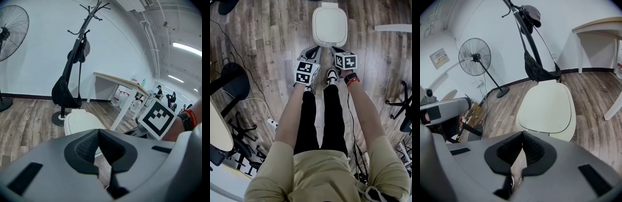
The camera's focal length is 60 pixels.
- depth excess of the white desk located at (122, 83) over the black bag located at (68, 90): 30 cm
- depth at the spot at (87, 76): 127 cm
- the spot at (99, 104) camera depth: 174 cm
